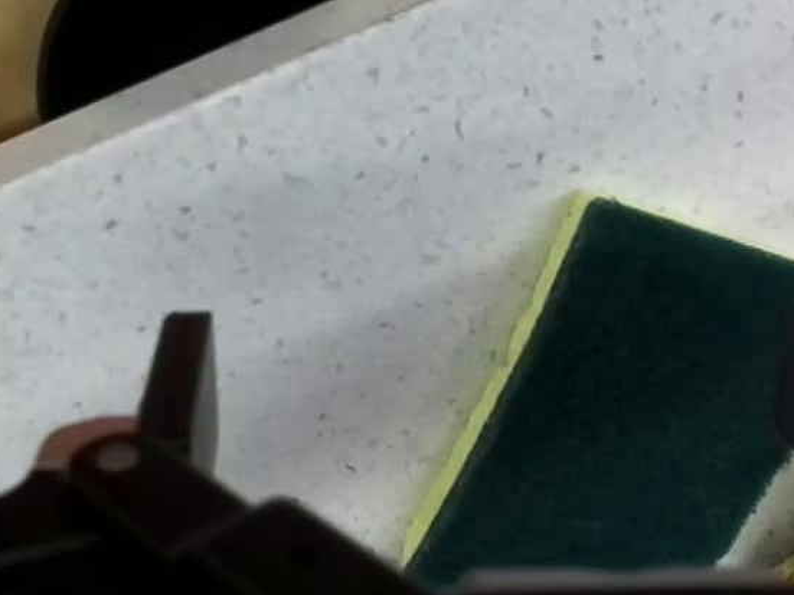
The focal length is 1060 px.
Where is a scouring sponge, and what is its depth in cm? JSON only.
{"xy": [614, 461], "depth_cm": 24.8}
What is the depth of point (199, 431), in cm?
13.3
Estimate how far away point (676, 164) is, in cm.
23.0
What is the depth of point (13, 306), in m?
0.24
